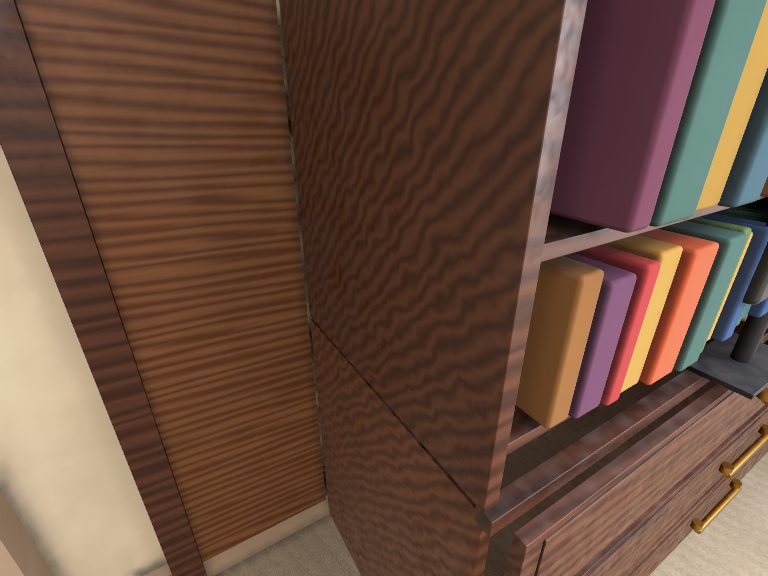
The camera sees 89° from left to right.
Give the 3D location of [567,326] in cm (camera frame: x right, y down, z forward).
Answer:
(25.9, 5.4, 55.0)

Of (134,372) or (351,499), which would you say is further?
(351,499)

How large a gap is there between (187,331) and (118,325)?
17.0cm

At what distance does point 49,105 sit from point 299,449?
4.266ft

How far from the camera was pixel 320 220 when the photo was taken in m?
1.030

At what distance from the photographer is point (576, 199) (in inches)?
19.50

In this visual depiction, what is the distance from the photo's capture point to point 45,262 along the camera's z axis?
0.981m

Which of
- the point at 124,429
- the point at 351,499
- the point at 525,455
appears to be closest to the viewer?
the point at 124,429

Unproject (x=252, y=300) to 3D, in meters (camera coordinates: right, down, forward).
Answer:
(-0.407, 0.039, 1.208)

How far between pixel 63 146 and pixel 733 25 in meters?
1.151

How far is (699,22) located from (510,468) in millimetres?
2054

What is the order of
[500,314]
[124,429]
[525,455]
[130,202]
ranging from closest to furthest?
[500,314], [130,202], [124,429], [525,455]

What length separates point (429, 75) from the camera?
21.50 inches

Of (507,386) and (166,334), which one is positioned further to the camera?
(166,334)

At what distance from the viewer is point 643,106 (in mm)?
408

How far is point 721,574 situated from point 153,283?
2.335m

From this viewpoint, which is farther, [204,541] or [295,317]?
[204,541]

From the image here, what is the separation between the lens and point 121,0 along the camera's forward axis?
81.5cm

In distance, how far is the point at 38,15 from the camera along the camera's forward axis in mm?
763

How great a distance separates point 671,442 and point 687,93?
2.725 ft

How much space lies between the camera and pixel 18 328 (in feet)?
3.288

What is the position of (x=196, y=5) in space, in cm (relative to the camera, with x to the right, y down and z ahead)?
(-42.4, -63.8, 88.1)

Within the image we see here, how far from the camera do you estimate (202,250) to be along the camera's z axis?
3.540 ft
